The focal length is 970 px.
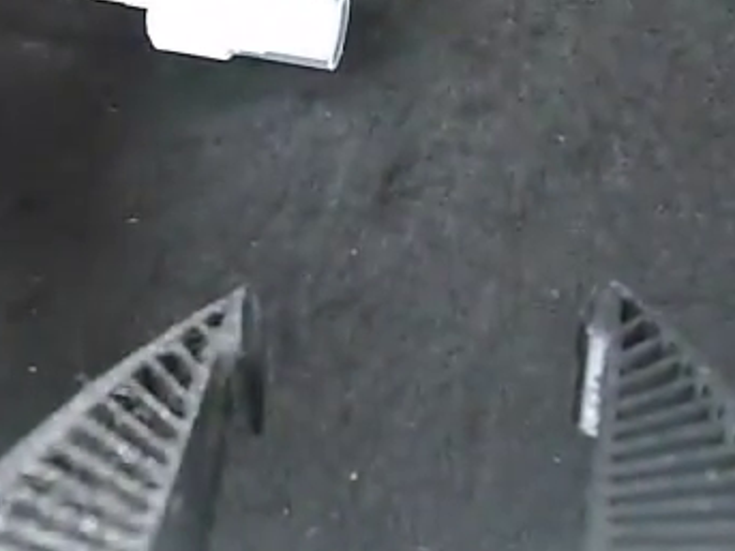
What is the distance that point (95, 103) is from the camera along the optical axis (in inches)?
9.39

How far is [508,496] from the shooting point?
0.688 feet

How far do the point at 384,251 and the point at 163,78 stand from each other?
72 millimetres

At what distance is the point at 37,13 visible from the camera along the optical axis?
246 mm

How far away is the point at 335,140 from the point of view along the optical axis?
230 mm

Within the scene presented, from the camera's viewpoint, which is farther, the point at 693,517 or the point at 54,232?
the point at 54,232

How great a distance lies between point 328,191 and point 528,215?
46mm

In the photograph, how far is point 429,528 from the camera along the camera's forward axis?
0.210 m

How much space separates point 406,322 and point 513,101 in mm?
58

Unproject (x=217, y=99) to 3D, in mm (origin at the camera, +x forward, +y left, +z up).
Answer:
(235, 37, 43)

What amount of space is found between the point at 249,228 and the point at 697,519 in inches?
5.52

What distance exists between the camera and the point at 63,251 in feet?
0.759

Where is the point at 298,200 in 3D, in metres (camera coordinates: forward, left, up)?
(0.228, 0.016, 0.018)

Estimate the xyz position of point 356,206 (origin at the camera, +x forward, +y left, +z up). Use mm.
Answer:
(226, 2, 16)

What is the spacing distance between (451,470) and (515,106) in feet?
0.275

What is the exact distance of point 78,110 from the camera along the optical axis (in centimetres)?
23.9

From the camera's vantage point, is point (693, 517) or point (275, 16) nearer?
point (693, 517)

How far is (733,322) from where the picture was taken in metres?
0.214

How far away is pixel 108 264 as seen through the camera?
22.9cm

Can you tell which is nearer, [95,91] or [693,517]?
[693,517]
